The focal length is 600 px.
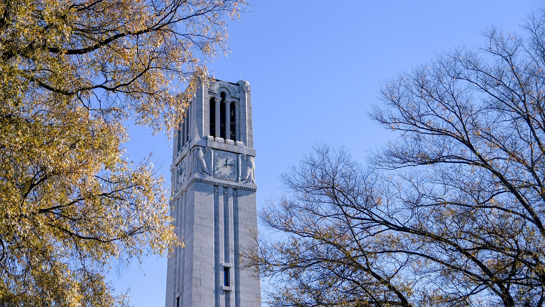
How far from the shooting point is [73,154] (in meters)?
14.8

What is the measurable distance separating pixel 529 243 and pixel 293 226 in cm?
713

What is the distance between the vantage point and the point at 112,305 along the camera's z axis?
52.7ft

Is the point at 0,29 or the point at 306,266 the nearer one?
the point at 0,29

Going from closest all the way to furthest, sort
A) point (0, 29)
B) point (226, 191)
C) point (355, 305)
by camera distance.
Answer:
point (0, 29)
point (355, 305)
point (226, 191)

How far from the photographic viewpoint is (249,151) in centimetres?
4334

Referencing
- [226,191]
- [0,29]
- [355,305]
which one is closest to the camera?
[0,29]

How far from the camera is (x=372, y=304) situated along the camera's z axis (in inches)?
653

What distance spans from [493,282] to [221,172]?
28814mm

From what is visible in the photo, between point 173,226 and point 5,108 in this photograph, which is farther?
point 173,226

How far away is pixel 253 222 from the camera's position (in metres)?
41.6

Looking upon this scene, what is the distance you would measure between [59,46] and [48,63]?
576 mm

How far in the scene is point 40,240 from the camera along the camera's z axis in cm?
1398

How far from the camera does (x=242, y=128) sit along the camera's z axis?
147ft

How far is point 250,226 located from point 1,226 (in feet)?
92.4

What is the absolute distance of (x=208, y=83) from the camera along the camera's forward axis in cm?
1991

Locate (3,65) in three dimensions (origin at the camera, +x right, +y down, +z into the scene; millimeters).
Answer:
(-5899, -1929, 13047)

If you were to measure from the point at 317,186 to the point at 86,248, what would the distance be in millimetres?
7571

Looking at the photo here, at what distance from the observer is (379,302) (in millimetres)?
16359

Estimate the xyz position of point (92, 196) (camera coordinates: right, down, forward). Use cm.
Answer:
(-445, 106, 1472)

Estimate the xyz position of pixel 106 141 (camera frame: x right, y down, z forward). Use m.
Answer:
(-4.29, -0.31, 15.41)

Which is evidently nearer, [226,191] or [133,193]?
[133,193]

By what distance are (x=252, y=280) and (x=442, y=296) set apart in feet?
82.2
